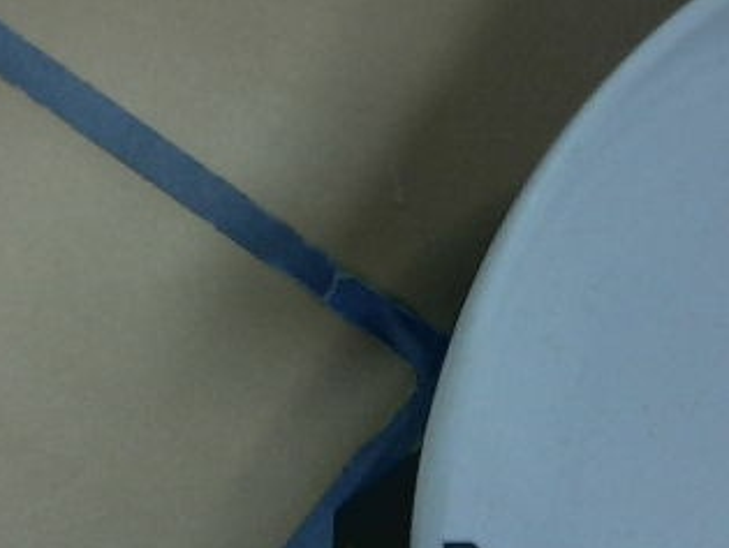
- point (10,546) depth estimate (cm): 24.1
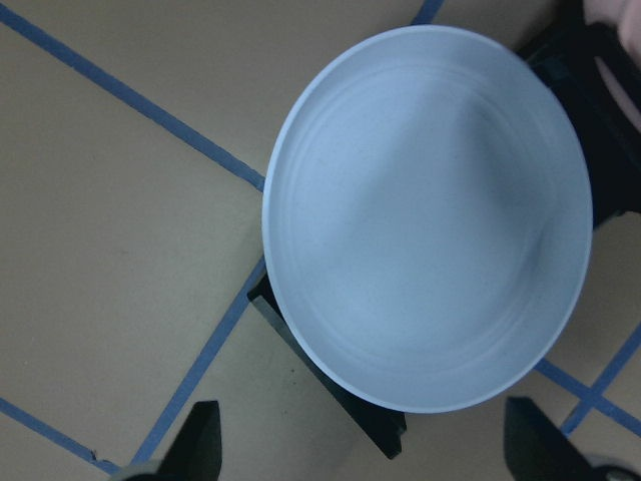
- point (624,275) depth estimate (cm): 31.1
